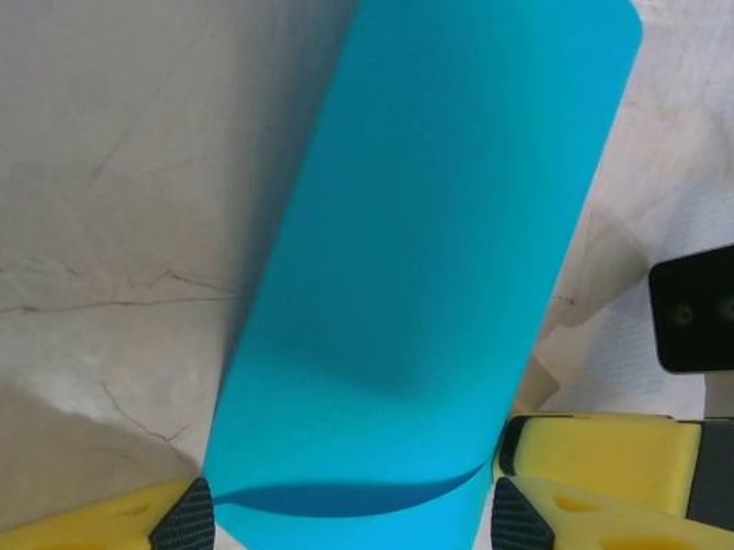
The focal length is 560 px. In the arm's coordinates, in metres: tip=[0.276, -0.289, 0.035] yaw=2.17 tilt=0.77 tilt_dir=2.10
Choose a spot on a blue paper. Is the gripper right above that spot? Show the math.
Blue paper: pixel (379, 358)
Where the gripper would land: (300, 464)
Gap right in the image ≈ 0.018 m
Gap up in the image ≈ 0.016 m
Image right, in the arm's axes = (cos(yaw), sin(yaw)) = (cos(2.17), sin(2.17)) = (-0.564, 0.826)
Image up, in the arm's axes = (-sin(yaw), cos(yaw)) = (-0.826, -0.564)
Move = gap right × image right + gap up × image up = 0.018 × (-0.564, 0.826) + 0.016 × (-0.826, -0.564) = (-0.023, 0.006) m
Goal = tip + move = (0.276, -0.289) + (-0.023, 0.006) = (0.253, -0.283) m
Length of the move = √((-0.023)² + 0.006²) = 0.024 m
Lined up (within 0.02 m)? 0.024 ≥ 0.02, so no
